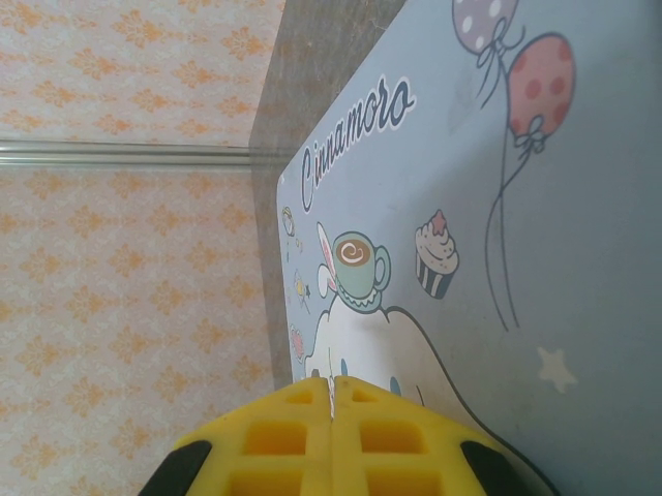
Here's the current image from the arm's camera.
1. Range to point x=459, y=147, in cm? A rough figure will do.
8 cm.
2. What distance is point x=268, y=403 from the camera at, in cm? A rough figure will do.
8 cm.
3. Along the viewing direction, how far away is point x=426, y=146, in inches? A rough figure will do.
4 in.
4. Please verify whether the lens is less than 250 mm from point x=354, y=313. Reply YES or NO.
YES.
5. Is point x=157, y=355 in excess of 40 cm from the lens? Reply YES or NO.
YES.
